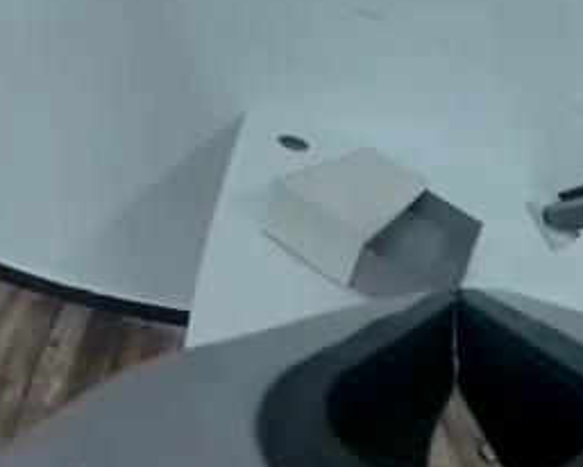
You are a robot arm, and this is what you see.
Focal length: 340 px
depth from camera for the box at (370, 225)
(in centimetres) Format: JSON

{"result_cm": 41.6}

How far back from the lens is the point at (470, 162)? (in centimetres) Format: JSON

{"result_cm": 86.1}

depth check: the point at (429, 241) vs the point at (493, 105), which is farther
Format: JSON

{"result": "point at (493, 105)"}

